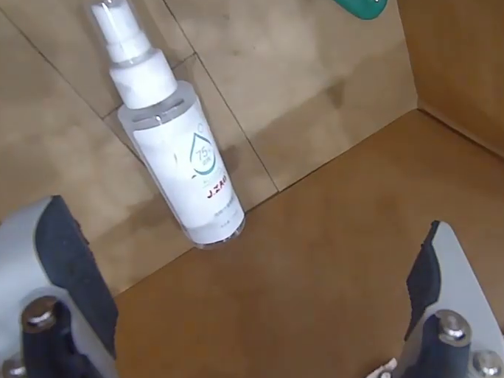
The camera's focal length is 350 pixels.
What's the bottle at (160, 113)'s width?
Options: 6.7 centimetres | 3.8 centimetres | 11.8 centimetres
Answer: 3.8 centimetres
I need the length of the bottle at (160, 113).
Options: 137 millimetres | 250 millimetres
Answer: 137 millimetres
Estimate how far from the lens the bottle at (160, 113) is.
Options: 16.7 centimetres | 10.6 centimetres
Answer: 16.7 centimetres
